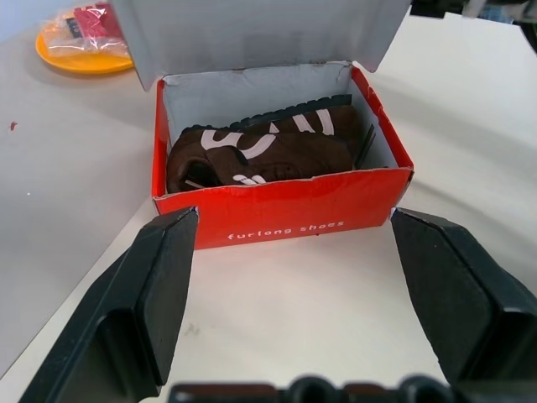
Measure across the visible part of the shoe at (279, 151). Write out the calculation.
Real size ~ 15.6 cm
Edge pixels: (168, 162), (347, 145)
Size in the image = sqrt((347 - 168)**2 + (162 - 145)**2) = 180 px
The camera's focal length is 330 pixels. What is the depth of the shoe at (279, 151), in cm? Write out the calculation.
Distance from the camera = focal length * real size / size in the image = 330 * 15.6 / 180 = 28.6 cm
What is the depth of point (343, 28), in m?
0.294
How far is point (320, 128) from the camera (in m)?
0.307
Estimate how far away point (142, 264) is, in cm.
6.7
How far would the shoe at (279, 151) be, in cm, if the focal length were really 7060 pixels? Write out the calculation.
Distance from the camera = focal length * real size / size in the image = 7060 * 15.6 / 180 = 611.9 cm
